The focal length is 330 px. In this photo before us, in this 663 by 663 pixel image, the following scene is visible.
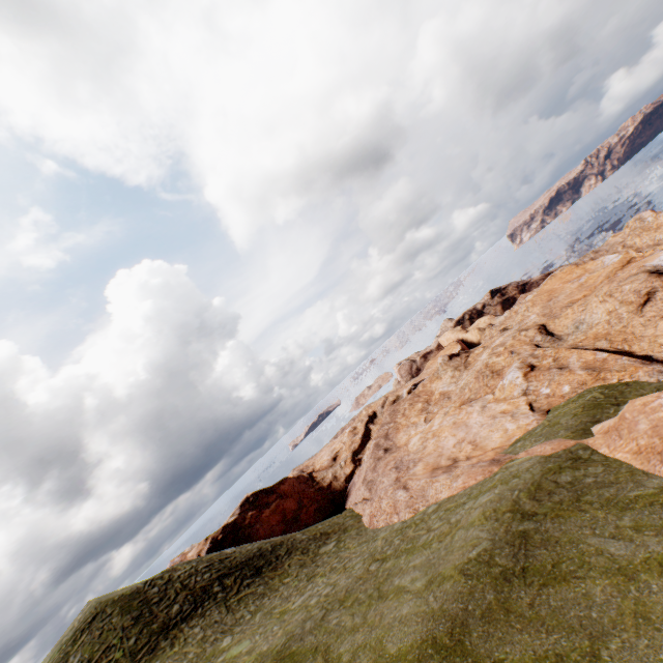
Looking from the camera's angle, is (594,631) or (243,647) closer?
(594,631)

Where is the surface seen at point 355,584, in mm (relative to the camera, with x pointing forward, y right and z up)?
(15922, 1169, -12165)

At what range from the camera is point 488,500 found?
14.5m

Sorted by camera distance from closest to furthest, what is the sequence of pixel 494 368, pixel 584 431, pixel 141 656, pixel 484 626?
1. pixel 484 626
2. pixel 584 431
3. pixel 141 656
4. pixel 494 368

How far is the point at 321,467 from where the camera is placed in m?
61.2

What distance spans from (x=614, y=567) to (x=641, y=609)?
1538 mm

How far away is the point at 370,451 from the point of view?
42656mm

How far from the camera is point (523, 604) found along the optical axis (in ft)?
28.8

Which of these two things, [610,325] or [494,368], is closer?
[610,325]

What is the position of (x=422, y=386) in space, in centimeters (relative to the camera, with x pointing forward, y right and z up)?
(5216, 1426, -872)

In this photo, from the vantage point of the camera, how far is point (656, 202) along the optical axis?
79312 mm

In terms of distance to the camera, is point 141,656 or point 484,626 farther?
point 141,656

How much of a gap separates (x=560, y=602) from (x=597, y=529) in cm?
295

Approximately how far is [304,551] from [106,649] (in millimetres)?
13324

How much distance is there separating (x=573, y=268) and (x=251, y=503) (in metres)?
49.6

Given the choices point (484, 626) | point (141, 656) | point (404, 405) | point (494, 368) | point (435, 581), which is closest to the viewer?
point (484, 626)

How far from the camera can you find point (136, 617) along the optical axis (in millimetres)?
22359

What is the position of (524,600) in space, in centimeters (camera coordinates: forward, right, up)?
(888, 517, -720)

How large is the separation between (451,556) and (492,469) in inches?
301

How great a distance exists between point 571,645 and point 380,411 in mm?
60014

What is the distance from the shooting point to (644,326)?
23.2m

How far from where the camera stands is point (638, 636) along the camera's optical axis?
6.62m

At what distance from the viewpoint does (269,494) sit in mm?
43531
